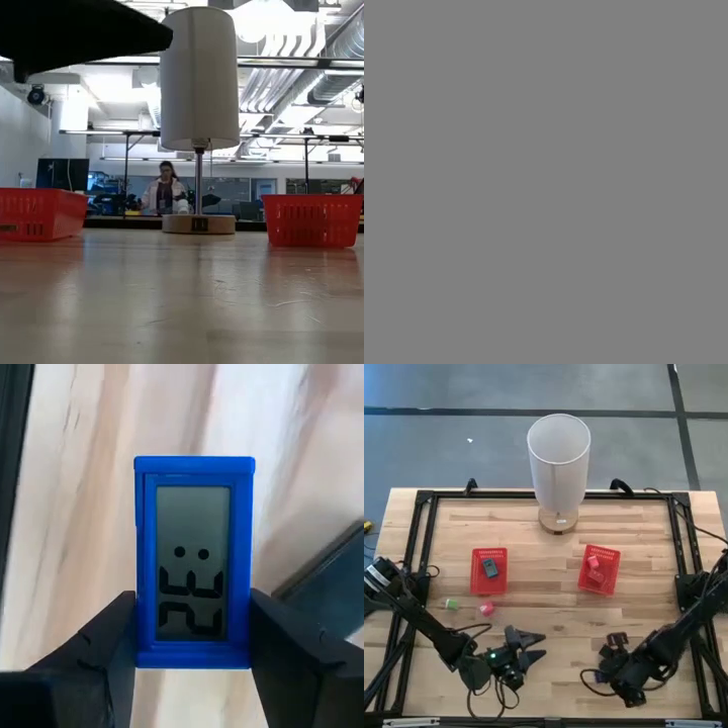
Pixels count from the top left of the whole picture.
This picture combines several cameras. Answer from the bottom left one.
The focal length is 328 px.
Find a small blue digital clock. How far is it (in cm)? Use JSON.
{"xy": [195, 561], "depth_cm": 9.2}
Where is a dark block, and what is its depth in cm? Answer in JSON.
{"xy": [352, 581], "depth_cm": 14.4}
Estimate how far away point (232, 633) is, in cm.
9.2
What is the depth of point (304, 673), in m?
0.064
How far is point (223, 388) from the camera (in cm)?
16.2
